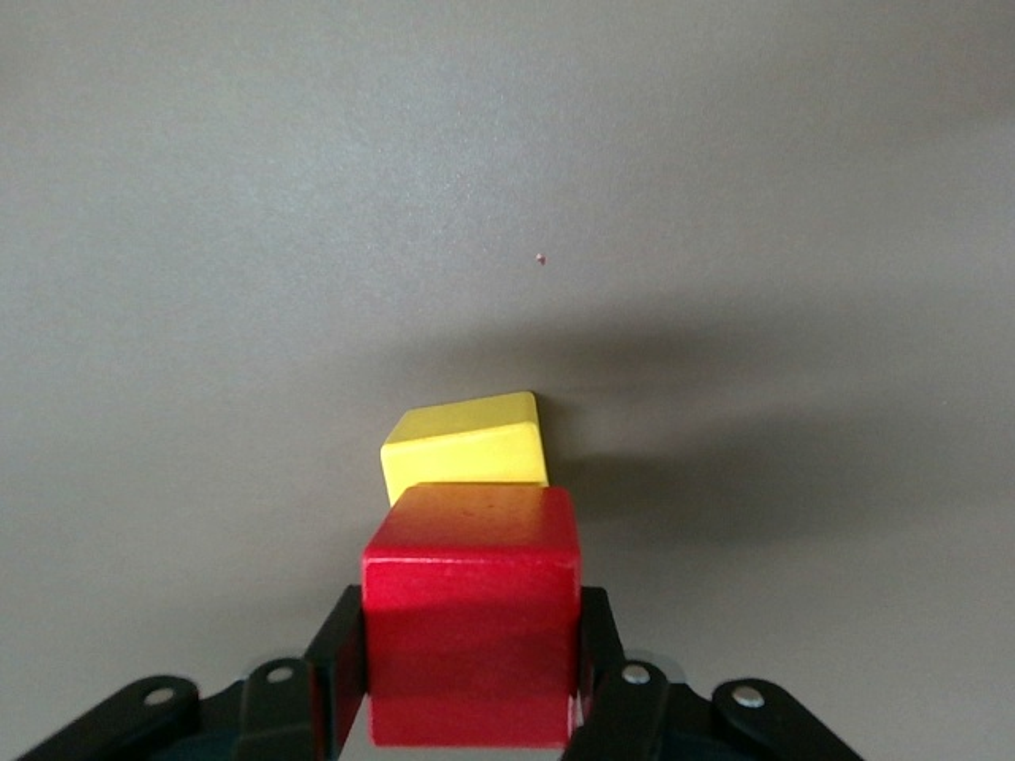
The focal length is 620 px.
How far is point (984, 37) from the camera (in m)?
0.203
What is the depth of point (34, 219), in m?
0.215
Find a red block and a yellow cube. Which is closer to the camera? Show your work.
Red block: at (471, 612), depth ≈ 14.1 cm
Yellow cube: at (465, 446), depth ≈ 18.8 cm
Compare the depths: 14.1 < 18.8
Closer to the camera: red block
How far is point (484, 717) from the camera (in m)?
0.146
